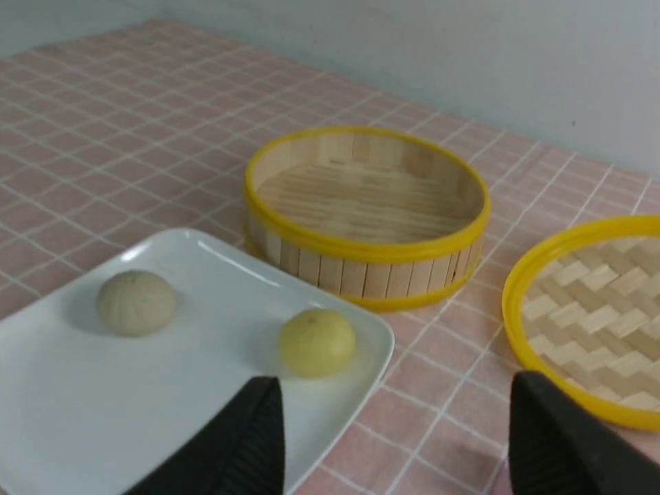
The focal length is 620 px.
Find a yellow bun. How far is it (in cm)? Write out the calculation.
Position in the image: (316, 339)
Edges: (279, 349), (355, 335)
Size in pixels = sqrt((355 - 279)^2 + (349 - 335)^2) = 77 px
Physical size: about 5.3 cm
Distance = focal length * physical size / size in pixels = 620 * 5.3 / 77 = 42.7 cm
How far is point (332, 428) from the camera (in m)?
0.398
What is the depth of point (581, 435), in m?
0.090
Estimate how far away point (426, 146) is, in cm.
64.1
